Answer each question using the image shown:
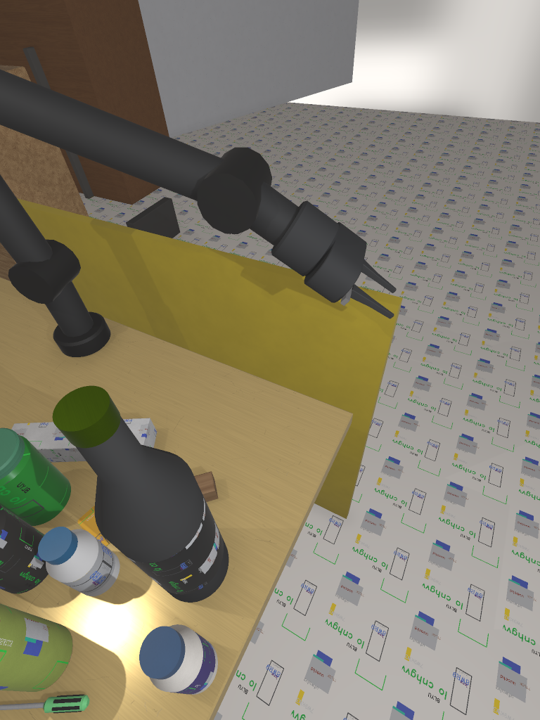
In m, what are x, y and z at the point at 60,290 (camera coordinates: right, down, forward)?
(-0.318, -0.105, 0.576)

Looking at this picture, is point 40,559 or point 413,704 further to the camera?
point 413,704

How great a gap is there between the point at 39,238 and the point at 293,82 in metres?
4.648

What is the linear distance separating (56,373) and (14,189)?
1423 millimetres

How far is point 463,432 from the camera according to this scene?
52.12 inches

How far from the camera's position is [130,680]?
1.180 feet

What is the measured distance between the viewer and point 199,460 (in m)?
0.511

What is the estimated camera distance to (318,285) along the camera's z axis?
43.0 cm

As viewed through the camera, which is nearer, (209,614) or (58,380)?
(209,614)

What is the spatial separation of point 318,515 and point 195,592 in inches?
33.64

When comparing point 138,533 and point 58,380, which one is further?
point 58,380

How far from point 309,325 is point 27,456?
44.2cm

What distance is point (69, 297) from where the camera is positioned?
59.8 cm

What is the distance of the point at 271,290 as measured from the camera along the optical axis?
0.639 meters

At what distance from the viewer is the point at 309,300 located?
61.4 centimetres

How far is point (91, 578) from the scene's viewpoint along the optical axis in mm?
378

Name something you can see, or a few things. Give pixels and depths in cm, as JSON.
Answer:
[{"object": "bottle", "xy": [79, 560], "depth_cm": 35.9}]

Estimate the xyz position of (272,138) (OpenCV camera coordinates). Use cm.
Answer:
(2.3, -203.2, 346.7)
